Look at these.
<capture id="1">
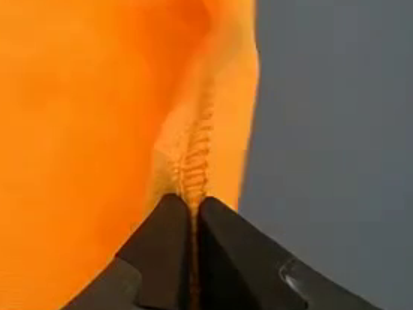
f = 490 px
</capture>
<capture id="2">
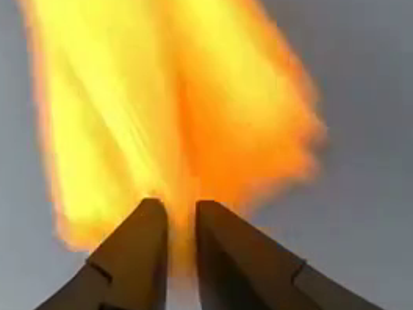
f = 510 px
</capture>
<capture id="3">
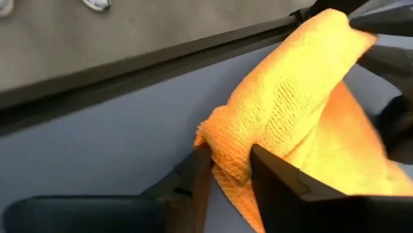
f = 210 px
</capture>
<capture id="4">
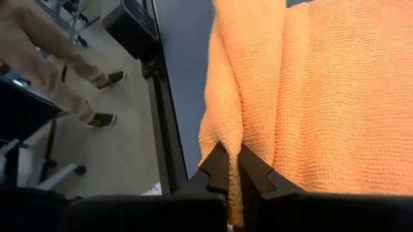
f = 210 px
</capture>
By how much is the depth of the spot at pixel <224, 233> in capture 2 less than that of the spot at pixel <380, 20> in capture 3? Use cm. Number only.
6
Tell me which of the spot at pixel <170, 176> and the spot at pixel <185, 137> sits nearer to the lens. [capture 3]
spot at pixel <170, 176>
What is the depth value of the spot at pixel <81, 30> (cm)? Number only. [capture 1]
22
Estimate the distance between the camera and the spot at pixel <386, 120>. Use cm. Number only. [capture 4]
10
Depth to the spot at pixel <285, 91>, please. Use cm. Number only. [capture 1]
31
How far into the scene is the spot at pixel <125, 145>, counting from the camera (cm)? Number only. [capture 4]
137
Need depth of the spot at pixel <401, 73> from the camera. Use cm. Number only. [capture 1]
40
